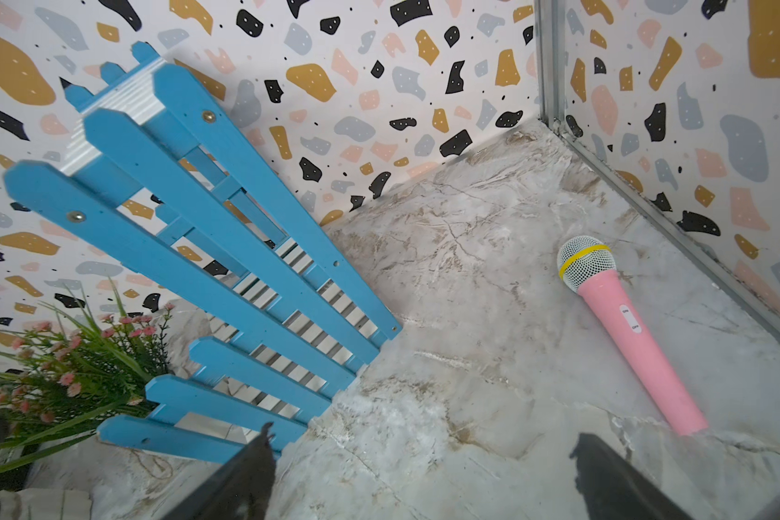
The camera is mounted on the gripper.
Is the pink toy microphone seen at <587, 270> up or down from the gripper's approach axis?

down

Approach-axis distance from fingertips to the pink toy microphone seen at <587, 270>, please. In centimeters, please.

~20.2 centimeters

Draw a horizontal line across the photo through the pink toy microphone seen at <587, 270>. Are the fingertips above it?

no

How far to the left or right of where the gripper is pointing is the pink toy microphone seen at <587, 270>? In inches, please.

5.9 inches to the right

